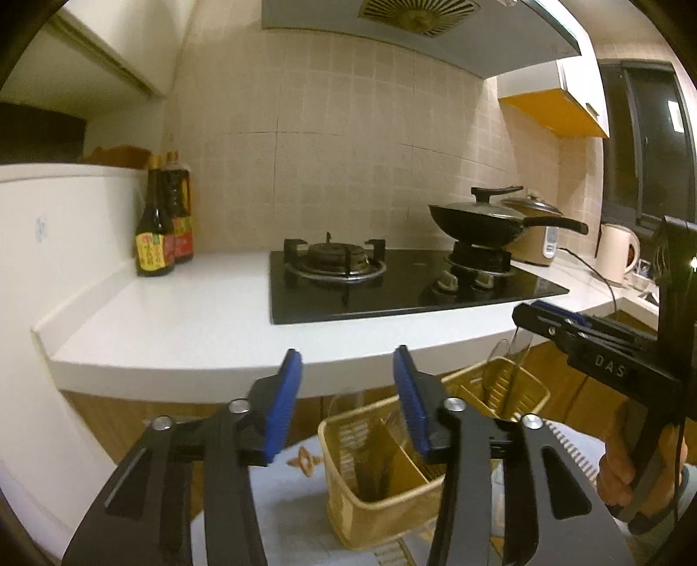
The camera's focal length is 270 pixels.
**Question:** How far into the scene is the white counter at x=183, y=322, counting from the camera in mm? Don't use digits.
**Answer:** Three hundred nineteen millimetres.

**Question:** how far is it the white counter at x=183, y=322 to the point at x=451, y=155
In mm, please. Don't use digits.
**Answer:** Nine hundred sixty-five millimetres.

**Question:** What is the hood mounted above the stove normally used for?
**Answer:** Drawing away smoke and cooking fumes

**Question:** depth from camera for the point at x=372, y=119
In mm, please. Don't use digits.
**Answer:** Seven hundred twenty-nine millimetres.

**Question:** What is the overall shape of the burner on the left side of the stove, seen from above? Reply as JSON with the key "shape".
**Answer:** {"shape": "round"}

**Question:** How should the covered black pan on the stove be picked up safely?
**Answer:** By its long handle, keeping it level

